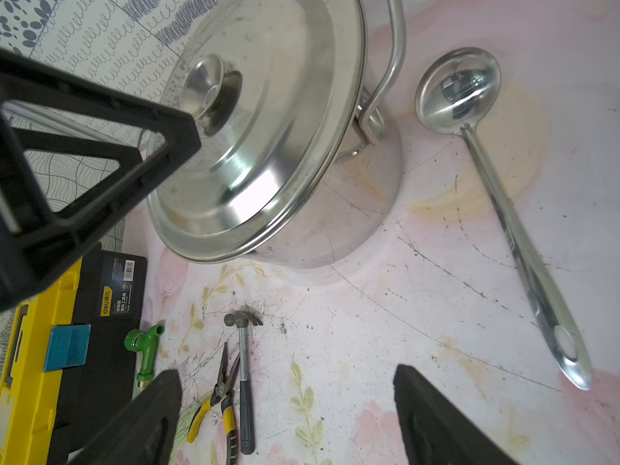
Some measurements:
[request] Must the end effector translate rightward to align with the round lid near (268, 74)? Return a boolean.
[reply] False
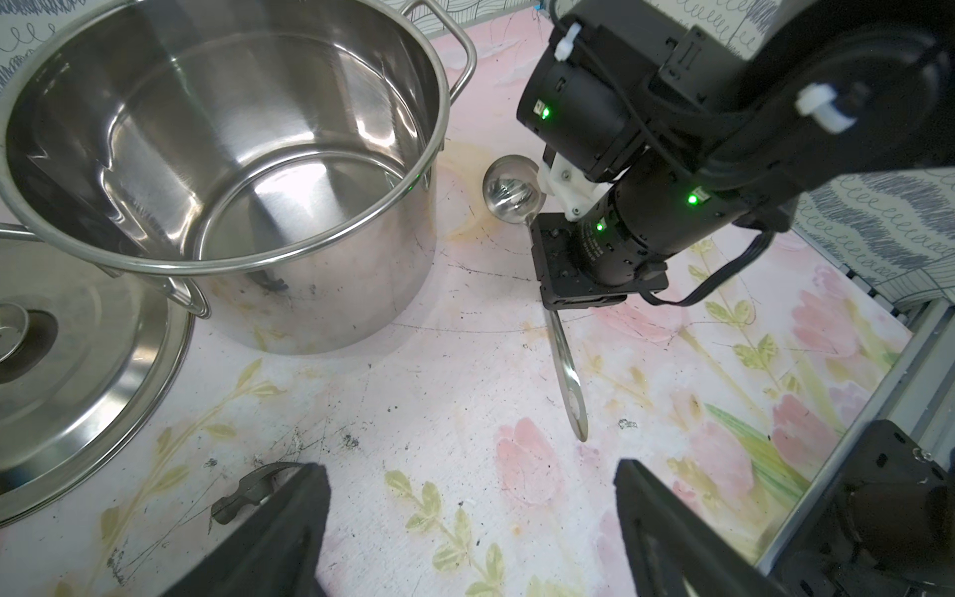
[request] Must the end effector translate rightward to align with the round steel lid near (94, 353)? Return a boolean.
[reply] False
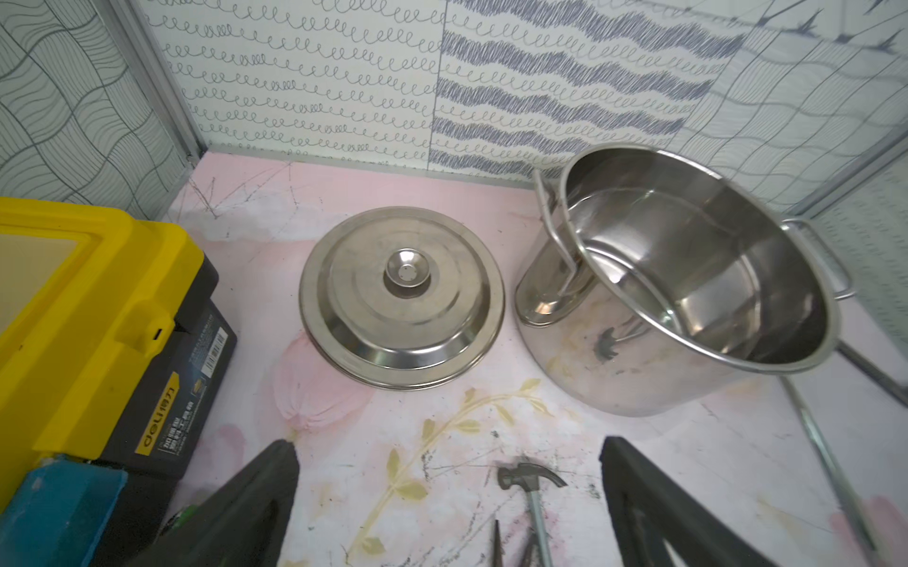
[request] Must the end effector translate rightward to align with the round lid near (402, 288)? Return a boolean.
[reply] False
